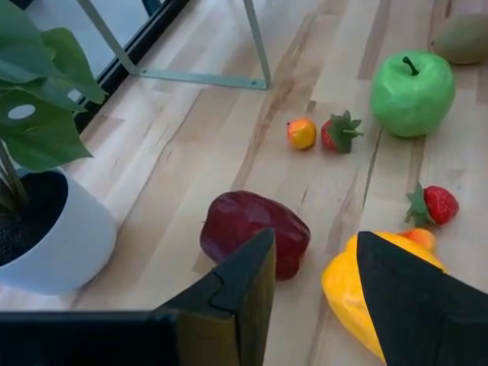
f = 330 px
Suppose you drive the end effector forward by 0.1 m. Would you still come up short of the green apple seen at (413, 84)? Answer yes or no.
yes
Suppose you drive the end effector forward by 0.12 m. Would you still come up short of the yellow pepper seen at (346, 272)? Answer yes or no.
no
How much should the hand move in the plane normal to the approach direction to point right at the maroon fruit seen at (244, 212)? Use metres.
0.042 m to the left and 0.046 m down
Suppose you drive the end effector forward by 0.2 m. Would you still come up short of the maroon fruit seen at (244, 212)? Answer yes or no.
no
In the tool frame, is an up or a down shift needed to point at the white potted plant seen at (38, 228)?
down
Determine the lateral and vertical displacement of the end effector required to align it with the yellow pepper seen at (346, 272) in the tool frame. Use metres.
0.027 m to the right and 0.068 m down
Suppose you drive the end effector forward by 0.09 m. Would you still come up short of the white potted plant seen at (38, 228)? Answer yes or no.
yes
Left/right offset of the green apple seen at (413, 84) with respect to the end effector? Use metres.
0.098 m to the right
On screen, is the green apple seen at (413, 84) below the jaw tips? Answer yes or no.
no
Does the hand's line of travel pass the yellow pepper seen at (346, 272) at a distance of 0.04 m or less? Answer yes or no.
no
